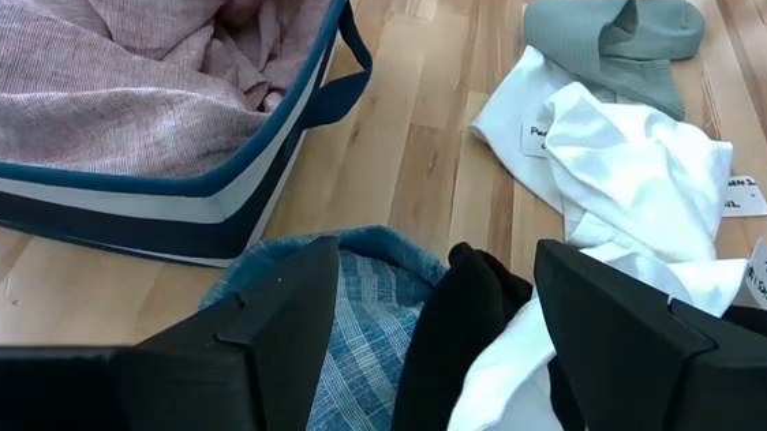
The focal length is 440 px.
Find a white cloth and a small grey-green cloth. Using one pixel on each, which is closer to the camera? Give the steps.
White cloth: at (632, 173), depth ~ 31.3 cm
Small grey-green cloth: at (614, 36), depth ~ 41.5 cm
Comparison: 31.3 < 41.5
Closer to the camera: white cloth
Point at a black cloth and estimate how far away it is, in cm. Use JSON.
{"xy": [481, 295], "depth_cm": 18.8}
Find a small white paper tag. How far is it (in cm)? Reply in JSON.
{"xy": [744, 198], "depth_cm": 35.2}
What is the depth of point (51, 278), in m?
0.28
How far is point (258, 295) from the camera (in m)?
0.07
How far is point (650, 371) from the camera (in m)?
0.07
